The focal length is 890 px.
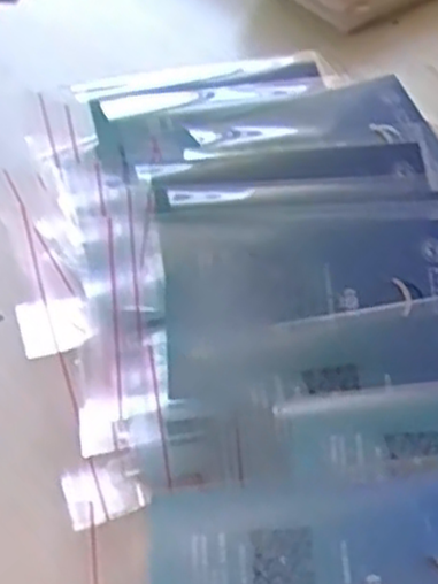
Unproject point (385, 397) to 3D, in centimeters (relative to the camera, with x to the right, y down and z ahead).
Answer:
(6.9, 4.3, 36.8)

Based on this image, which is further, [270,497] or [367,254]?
[367,254]

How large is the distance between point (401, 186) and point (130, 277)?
14.1 cm

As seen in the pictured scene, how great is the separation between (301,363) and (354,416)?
0.100 ft

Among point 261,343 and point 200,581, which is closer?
point 200,581

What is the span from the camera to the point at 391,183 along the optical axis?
0.437 metres

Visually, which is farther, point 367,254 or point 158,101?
point 158,101

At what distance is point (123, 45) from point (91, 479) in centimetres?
49.3

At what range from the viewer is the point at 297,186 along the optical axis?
0.433 meters

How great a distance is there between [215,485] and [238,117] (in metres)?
0.211

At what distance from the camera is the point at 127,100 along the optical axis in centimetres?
49.2

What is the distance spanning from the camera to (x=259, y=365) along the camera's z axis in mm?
372

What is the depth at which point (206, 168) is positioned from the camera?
435 mm

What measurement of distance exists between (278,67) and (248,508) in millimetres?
289

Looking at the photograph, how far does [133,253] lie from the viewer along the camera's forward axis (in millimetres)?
414

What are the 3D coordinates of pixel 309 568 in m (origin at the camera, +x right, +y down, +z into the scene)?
(0.034, 0.103, 0.338)

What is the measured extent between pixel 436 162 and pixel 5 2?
0.422 m

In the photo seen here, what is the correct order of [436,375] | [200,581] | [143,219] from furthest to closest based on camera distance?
[143,219] → [436,375] → [200,581]

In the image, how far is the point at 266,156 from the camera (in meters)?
0.445

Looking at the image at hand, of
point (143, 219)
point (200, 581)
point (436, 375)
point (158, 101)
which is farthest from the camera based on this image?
point (158, 101)

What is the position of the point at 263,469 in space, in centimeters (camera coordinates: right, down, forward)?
(1.8, 7.0, 35.6)

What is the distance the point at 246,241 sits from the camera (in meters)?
0.405

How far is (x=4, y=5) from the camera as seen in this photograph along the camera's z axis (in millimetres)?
712
